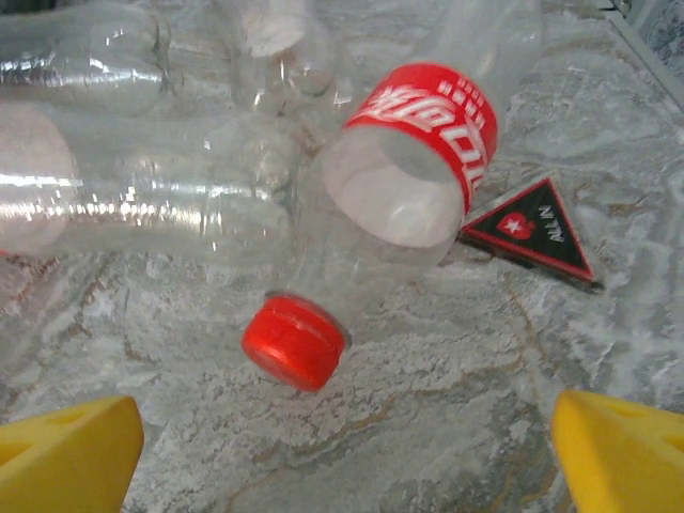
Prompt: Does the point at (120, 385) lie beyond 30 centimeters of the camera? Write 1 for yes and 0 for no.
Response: 0

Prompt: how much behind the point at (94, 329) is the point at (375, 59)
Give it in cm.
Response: 11.0

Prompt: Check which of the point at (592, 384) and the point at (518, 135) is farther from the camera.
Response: point at (518, 135)

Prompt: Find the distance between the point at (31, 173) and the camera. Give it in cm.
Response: 15.1

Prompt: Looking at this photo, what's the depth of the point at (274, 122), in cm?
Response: 16.3

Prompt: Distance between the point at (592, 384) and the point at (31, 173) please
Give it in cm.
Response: 22.3

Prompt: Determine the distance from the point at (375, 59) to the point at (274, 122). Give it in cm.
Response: 15.0

